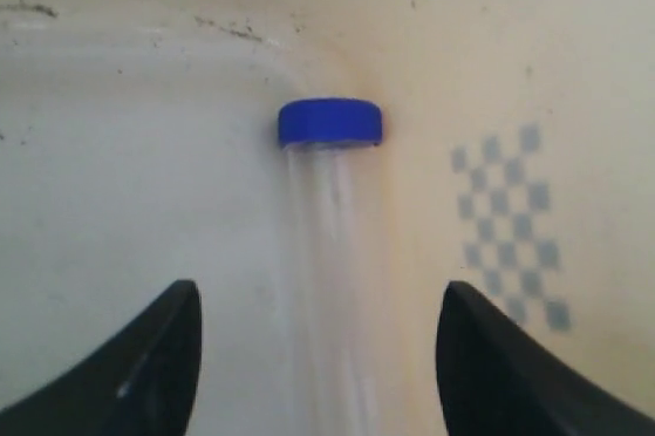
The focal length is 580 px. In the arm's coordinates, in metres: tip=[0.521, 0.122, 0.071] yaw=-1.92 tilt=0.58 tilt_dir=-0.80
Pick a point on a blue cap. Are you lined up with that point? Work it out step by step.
Blue cap: pixel (348, 122)
Spot straight below the gripper: (264, 300)
Offset right in the picture ≈ 0.024 m
Offset up in the picture ≈ 0.057 m
Picture right, in the arm's axes = (cos(yaw), sin(yaw)) = (cos(-1.92), sin(-1.92)) = (-0.342, -0.940)
Picture up, in the arm's axes = (-sin(yaw), cos(yaw)) = (0.940, -0.342)
Move = offset right · picture right + offset up · picture up = 0.024 · (-0.342, -0.940) + 0.057 · (0.940, -0.342) = (0.045, -0.042) m
Target = tip + move = (0.521, 0.122) + (0.045, -0.042) = (0.566, 0.080) m
Length of the move = √(0.045² + (-0.042)²) = 0.062 m
Lined up (within 0.02 m)? 0.062 ≥ 0.02, so no
